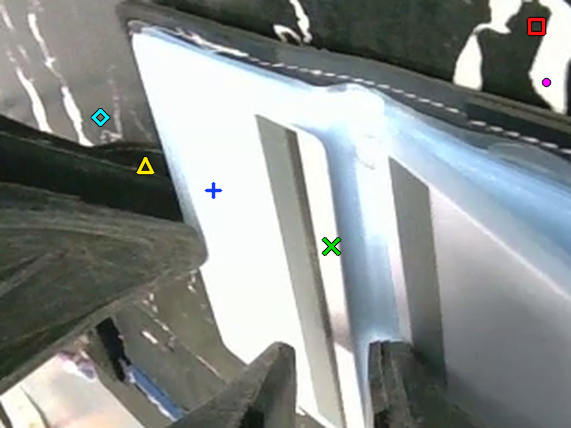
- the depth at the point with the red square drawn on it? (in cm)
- approx. 9.4cm
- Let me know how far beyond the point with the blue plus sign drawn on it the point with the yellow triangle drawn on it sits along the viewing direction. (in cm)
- approx. 3.1cm
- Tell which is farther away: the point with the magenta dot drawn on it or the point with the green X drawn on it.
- the point with the green X drawn on it
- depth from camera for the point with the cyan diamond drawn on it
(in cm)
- approx. 23.0cm
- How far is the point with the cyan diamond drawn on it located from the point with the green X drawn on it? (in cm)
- approx. 11.7cm
